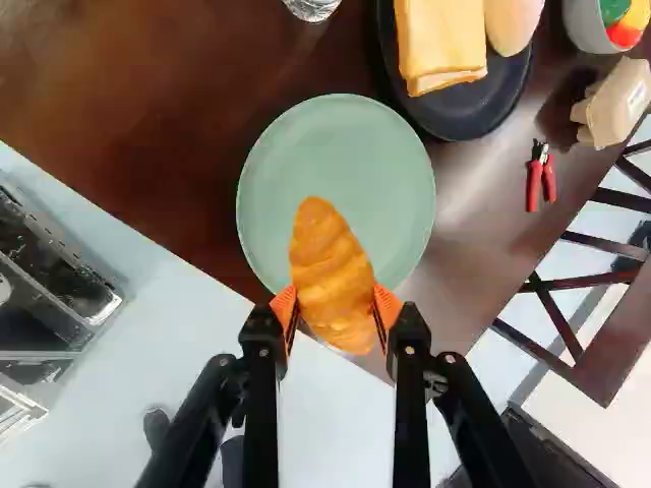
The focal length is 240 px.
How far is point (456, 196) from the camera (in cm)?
36.9
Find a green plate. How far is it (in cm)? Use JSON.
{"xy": [344, 149], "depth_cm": 27.8}
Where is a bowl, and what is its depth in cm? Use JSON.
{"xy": [582, 14], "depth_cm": 31.2}
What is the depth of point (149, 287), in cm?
89.9
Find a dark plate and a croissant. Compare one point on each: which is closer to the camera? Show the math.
Dark plate: at (460, 112), depth ≈ 32.5 cm
Croissant: at (333, 279), depth ≈ 16.5 cm
Depths: 16.5 < 32.5
Answer: croissant
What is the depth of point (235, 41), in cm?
22.0
